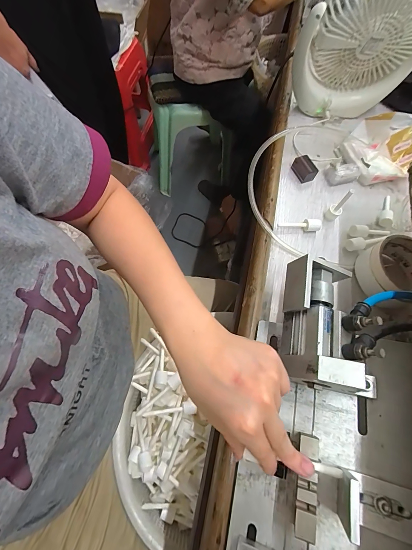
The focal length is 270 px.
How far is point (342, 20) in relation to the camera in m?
0.374

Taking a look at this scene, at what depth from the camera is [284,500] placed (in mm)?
269

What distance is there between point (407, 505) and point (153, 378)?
32.1 centimetres

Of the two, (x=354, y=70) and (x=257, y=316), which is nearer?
(x=257, y=316)

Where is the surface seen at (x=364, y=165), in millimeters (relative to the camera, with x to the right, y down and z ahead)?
(256, -178, 426)

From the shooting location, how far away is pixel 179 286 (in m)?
0.260

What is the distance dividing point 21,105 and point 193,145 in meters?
1.346

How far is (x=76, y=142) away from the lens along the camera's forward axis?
0.739 ft

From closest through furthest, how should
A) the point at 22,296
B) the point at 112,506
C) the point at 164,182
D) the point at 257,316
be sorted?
the point at 22,296
the point at 257,316
the point at 112,506
the point at 164,182

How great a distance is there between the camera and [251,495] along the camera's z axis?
277 millimetres

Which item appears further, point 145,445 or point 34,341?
point 145,445

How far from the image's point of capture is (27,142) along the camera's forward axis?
0.603 feet

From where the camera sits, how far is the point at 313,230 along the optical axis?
40.7 cm

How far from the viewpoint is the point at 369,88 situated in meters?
0.468

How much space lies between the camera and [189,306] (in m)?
0.251

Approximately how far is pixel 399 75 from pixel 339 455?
0.574m

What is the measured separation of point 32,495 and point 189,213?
45.13 inches

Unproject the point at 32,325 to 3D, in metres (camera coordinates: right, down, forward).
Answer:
(-0.117, 0.033, 0.185)

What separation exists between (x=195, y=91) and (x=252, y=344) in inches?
35.90

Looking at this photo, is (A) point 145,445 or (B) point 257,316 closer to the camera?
(B) point 257,316

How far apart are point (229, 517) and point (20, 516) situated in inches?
7.53

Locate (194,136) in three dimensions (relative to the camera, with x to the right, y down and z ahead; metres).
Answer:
(-0.060, -0.751, 1.399)

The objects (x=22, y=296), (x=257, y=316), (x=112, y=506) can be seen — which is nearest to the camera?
(x=22, y=296)
